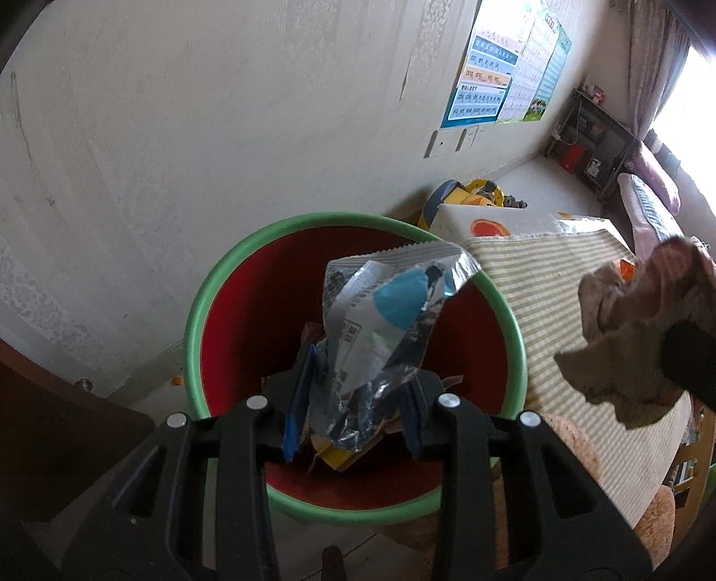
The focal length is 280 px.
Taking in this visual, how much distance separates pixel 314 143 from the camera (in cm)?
41.3

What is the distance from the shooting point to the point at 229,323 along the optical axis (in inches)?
8.57

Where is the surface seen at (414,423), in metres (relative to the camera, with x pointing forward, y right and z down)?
(0.074, 0.018, 0.043)

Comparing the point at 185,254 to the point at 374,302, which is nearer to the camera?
the point at 374,302

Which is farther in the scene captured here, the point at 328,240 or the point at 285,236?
the point at 328,240

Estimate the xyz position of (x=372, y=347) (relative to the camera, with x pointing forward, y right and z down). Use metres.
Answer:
(0.082, 0.005, 0.020)

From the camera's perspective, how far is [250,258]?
21.6cm

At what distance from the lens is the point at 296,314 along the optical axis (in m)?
0.311

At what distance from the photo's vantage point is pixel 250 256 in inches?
8.50

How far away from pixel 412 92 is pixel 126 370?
2.790 feet

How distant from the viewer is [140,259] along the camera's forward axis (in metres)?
0.322

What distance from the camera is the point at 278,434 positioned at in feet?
0.219

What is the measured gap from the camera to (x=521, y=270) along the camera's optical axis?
281 millimetres

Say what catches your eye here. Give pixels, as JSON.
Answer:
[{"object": "paper", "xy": [636, 326]}]

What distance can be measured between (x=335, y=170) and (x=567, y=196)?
1.852 meters

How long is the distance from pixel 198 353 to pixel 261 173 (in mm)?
310

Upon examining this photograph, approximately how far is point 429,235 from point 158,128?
0.323 meters

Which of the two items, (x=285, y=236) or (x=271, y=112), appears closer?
(x=285, y=236)
